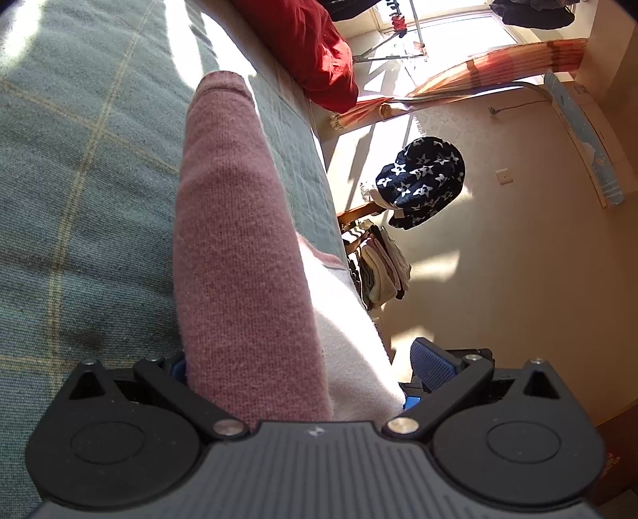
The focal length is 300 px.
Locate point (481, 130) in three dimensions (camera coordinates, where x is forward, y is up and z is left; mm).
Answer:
(1477, 863, -1023)

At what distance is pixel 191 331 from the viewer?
100mm

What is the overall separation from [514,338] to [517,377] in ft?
5.097

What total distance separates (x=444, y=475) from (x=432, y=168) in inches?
43.94

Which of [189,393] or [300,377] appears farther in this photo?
[300,377]

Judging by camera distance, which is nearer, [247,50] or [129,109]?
[129,109]

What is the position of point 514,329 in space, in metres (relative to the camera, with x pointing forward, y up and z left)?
(1.261, -0.304, -1.026)

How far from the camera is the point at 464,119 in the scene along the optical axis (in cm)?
152.8

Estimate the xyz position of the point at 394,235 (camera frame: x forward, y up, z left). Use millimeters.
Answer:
(1610, 194, -441)

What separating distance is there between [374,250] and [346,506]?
1150 millimetres

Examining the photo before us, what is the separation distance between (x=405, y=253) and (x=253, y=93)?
1.317m

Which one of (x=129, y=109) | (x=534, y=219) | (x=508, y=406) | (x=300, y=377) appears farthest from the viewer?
(x=534, y=219)

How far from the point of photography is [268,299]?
104mm

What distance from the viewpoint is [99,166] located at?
0.478 ft

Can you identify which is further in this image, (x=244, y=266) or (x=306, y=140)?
(x=306, y=140)

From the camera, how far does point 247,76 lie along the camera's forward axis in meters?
0.406

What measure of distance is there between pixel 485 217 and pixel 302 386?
164.9cm

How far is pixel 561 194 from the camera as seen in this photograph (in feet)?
4.021

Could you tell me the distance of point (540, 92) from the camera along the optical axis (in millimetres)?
1294

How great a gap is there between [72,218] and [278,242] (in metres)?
0.126

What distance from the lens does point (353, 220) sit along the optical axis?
1.224 meters

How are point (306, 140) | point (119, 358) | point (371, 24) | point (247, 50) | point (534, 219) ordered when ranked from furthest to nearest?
point (371, 24) > point (534, 219) > point (306, 140) > point (247, 50) > point (119, 358)

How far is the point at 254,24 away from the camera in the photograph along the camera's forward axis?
0.468 metres
